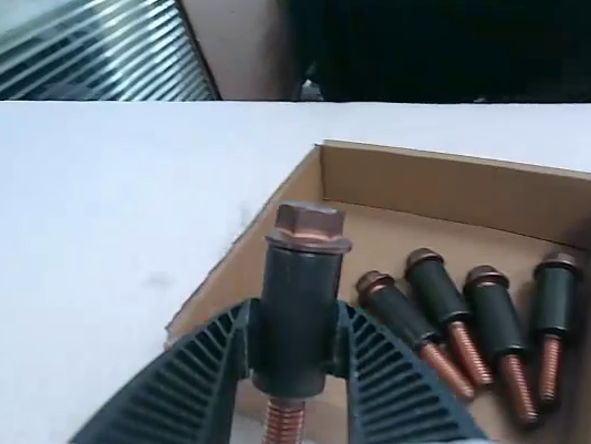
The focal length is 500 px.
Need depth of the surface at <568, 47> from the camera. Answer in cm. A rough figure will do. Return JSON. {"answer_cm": 52}
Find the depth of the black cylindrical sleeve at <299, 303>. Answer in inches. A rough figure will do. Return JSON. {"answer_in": 5}
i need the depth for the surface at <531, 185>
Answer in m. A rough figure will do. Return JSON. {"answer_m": 0.24}
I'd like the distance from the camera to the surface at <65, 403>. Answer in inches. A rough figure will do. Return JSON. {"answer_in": 9}
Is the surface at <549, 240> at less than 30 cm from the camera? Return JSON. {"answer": true}
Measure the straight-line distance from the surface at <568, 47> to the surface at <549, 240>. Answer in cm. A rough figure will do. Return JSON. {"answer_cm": 35}
